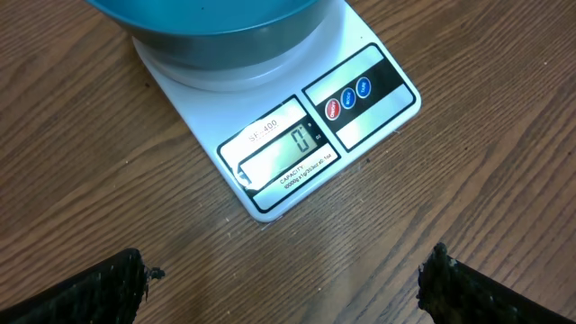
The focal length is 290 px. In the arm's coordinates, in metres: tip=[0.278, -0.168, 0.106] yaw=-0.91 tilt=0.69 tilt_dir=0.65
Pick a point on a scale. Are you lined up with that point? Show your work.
Scale: at (284, 116)
Spot straight below the gripper: (286, 248)
Gap right in the picture ≈ -0.002 m
Gap up in the picture ≈ 0.090 m
Picture right, in the arm's axes = (cos(yaw), sin(yaw)) = (cos(-0.91), sin(-0.91)) = (0.614, -0.790)
Picture up, in the arm's axes = (-sin(yaw), cos(yaw)) = (0.790, 0.614)
Move = gap right · picture right + gap up · picture up = -0.002 · (0.614, -0.790) + 0.090 · (0.790, 0.614) = (0.070, 0.057) m
New position = tip + move = (0.278, -0.168) + (0.070, 0.057) = (0.348, -0.111) m
Length of the move = √(0.070² + 0.057²) = 0.090 m
Lined up (within 0.02 m)? 0.090 ≥ 0.02, so no
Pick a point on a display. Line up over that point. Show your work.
Display: at (291, 147)
Spot straight below the gripper: (286, 248)
Gap right in the picture ≈ 0.003 m
Gap up in the picture ≈ 0.069 m
Picture right, in the arm's axes = (cos(yaw), sin(yaw)) = (cos(-0.91), sin(-0.91)) = (0.614, -0.790)
Picture up, in the arm's axes = (-sin(yaw), cos(yaw)) = (0.790, 0.614)
Move = gap right · picture right + gap up · picture up = 0.003 · (0.614, -0.790) + 0.069 · (0.790, 0.614) = (0.056, 0.040) m
New position = tip + move = (0.278, -0.168) + (0.056, 0.040) = (0.334, -0.128) m
Length of the move = √(0.056² + 0.040²) = 0.069 m
Lined up before the move (within 0.02 m)? 0.069 ≥ 0.02, so no
